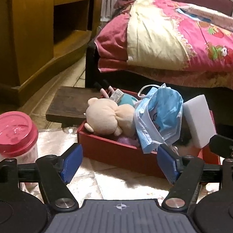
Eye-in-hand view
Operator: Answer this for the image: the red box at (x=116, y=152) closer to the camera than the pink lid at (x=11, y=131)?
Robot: no
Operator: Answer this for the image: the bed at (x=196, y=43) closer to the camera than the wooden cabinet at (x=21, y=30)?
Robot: yes
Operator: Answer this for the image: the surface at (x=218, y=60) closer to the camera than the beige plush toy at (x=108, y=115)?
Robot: no
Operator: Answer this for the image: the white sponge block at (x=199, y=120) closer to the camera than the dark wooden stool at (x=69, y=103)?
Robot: yes
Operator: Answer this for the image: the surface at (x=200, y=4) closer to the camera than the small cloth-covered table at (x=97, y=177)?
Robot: no
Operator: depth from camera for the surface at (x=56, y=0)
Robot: Close to 82.5 cm.
